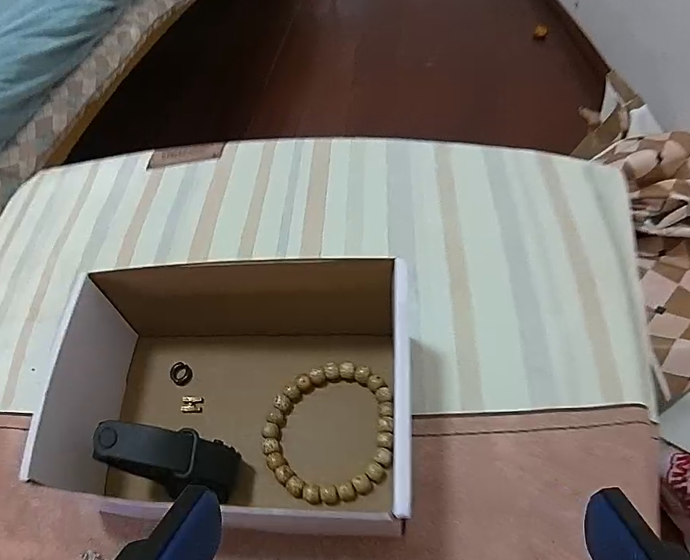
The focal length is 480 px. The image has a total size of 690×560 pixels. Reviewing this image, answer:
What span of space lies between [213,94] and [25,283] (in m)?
1.142

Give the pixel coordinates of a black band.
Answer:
(163, 449)

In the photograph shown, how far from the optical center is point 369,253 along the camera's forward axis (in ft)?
1.061

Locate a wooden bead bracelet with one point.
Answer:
(328, 434)

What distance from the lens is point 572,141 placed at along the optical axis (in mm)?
1091

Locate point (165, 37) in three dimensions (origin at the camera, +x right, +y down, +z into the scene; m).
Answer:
(-0.746, -1.014, 1.711)

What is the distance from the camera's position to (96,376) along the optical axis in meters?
0.248

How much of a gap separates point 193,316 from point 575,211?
0.909 feet

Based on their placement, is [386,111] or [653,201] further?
[386,111]

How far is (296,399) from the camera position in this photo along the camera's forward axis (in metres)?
0.261

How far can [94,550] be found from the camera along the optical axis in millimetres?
221

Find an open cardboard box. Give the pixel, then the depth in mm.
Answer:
(399, 390), 187 mm

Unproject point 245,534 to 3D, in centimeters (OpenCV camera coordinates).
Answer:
(-5.5, 12.9, 22.2)

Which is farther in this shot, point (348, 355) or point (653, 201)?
point (653, 201)

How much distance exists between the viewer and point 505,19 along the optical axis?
1557 millimetres

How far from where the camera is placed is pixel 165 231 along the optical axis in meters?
0.360

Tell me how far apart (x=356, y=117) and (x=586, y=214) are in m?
0.939

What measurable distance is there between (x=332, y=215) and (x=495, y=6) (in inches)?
69.69

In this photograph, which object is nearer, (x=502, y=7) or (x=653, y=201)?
(x=653, y=201)

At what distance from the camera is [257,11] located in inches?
68.87
